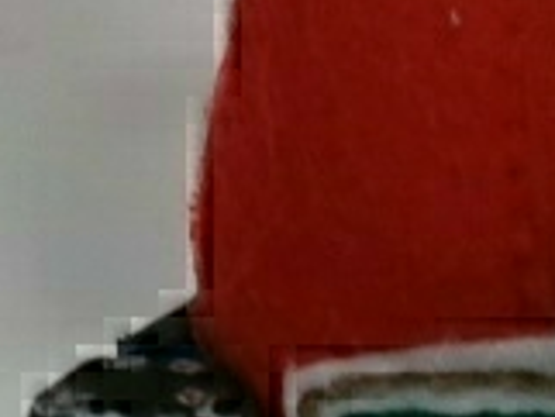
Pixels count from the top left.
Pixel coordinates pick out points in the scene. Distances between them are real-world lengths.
the spot at 98,22 to the spot at 422,149 dist: 18.0 cm
the spot at 356,329 to the spot at 425,291 dist: 0.9 cm
the spot at 122,315 to the spot at 98,194 dist: 3.3 cm
distant one of the spot at 98,22, the spot at 422,149: the spot at 98,22
